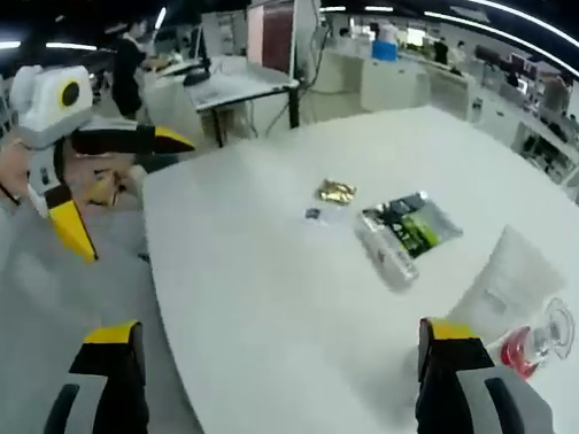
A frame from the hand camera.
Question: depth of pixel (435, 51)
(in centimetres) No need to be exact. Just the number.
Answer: 338

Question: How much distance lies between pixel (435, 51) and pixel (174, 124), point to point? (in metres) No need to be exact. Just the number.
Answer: 4.98

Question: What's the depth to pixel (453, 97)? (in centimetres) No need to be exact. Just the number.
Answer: 139

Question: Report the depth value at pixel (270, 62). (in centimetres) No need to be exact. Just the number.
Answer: 60

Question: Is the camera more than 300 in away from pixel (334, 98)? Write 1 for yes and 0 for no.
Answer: 0

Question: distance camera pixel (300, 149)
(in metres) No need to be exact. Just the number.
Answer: 0.56

